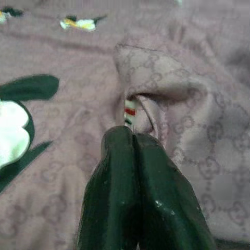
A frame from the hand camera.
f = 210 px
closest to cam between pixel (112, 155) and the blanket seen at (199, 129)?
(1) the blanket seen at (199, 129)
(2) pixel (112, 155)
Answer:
2
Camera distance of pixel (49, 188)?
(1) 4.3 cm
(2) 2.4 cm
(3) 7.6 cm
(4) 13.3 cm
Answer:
4
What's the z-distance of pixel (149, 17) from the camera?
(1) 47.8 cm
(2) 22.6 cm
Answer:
1
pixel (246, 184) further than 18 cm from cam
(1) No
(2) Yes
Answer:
1
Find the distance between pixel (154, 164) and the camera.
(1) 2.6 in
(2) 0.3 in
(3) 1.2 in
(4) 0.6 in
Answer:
1
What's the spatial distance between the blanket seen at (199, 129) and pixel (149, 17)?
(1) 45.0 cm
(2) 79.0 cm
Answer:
1
